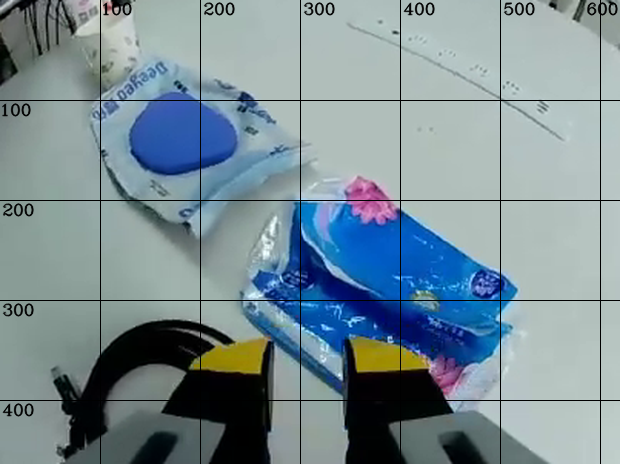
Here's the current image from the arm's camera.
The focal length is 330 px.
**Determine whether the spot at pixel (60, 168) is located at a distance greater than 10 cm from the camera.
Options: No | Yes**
Yes

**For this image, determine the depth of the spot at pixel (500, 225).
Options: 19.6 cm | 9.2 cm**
19.6 cm

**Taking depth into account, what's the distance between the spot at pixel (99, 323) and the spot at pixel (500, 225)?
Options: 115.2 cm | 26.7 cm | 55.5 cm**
26.7 cm

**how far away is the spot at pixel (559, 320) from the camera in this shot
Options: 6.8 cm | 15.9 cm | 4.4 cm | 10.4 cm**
15.9 cm

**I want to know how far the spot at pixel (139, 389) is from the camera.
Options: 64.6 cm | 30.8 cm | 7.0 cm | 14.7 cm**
14.7 cm

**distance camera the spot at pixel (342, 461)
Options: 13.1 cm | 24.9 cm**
13.1 cm

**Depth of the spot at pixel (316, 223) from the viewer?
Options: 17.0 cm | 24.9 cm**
17.0 cm

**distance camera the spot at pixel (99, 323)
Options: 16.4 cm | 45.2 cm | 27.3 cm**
16.4 cm

